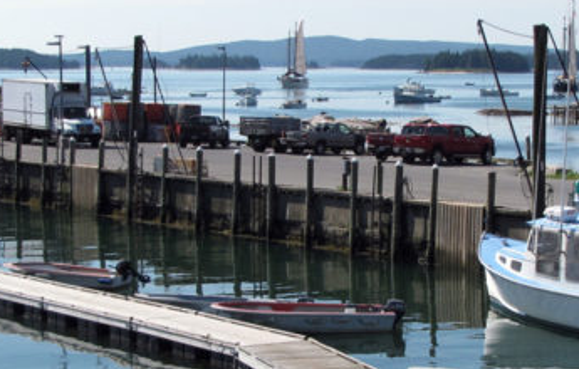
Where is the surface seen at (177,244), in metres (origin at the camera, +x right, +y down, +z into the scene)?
(-4.04, 2.15, 44.90)

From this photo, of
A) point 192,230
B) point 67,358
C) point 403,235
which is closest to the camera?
point 67,358

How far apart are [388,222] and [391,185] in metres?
7.73

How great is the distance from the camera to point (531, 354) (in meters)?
27.3

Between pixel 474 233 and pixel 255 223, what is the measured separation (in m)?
10.2

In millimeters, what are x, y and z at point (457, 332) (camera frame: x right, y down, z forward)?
(4099, 3626, 30095)

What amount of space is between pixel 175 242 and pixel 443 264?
11683 millimetres

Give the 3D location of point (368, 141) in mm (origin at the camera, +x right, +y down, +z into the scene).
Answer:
(3826, -2063, 60223)

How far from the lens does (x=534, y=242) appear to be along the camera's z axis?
28.9 meters

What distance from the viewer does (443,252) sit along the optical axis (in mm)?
37692

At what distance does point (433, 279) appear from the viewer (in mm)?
36764

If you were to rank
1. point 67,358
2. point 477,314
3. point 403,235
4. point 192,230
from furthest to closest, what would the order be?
point 192,230 → point 403,235 → point 477,314 → point 67,358

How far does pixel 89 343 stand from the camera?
28578 millimetres

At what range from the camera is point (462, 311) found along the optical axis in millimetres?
32749

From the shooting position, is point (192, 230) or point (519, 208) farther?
point (192, 230)

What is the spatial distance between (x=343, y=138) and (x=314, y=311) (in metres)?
34.4

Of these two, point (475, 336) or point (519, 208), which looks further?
point (519, 208)

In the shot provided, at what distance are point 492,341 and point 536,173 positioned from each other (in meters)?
6.55

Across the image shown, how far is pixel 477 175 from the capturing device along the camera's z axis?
50967 millimetres

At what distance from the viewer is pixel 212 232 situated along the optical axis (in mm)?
46213

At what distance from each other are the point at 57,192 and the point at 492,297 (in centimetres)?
2745

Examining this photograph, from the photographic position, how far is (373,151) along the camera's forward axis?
60.6m

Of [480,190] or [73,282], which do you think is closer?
[73,282]
